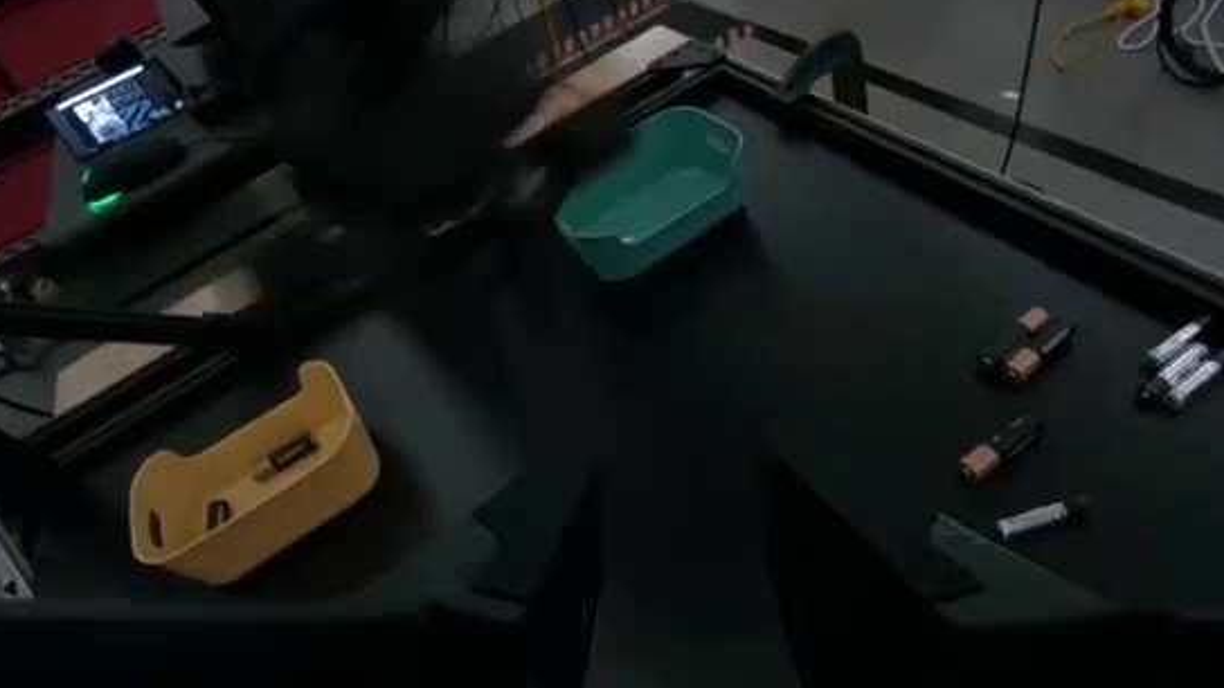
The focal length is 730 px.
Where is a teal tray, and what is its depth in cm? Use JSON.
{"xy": [667, 192], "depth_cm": 62.7}
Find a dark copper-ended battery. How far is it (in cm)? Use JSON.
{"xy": [1036, 318], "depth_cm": 42.8}
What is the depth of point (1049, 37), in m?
2.00
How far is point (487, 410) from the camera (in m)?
0.53
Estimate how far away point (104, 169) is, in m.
0.83
